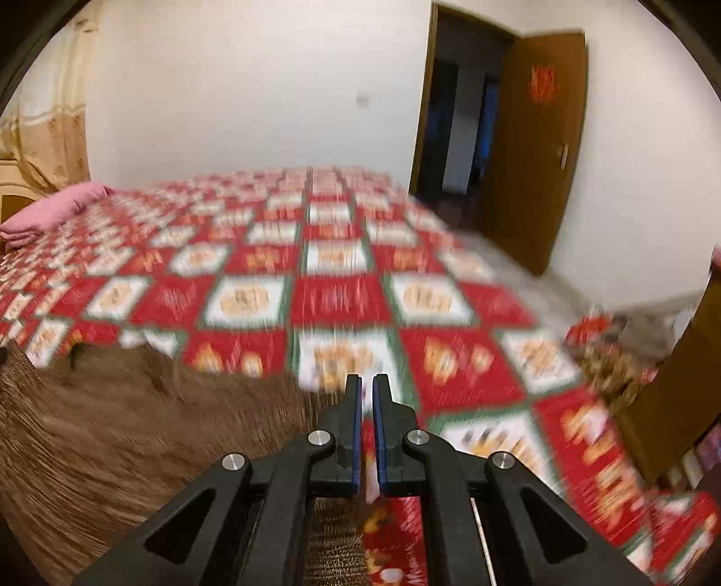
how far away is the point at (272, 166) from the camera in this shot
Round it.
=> 172cm
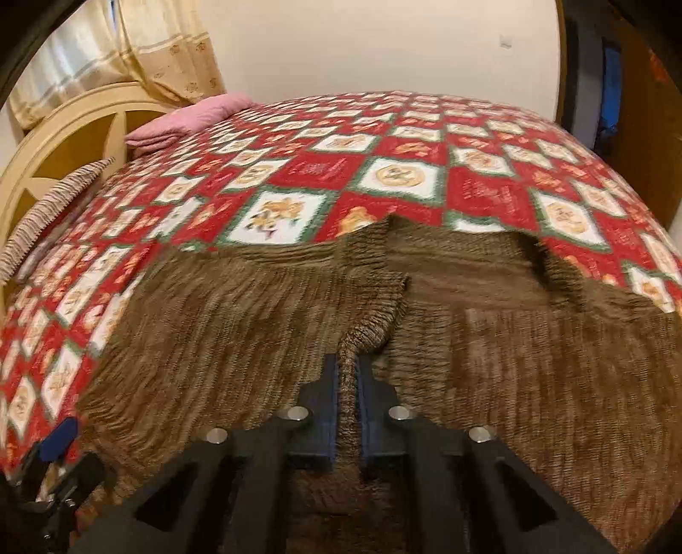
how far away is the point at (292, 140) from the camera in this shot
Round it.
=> 41cm
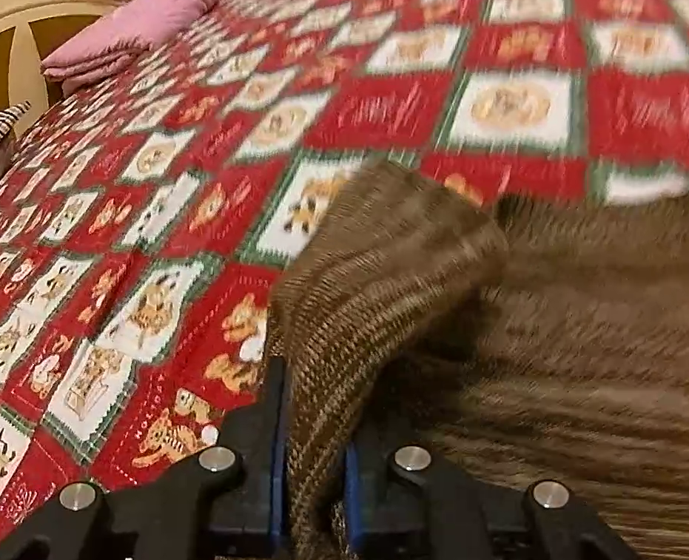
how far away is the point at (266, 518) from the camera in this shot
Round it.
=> 7cm
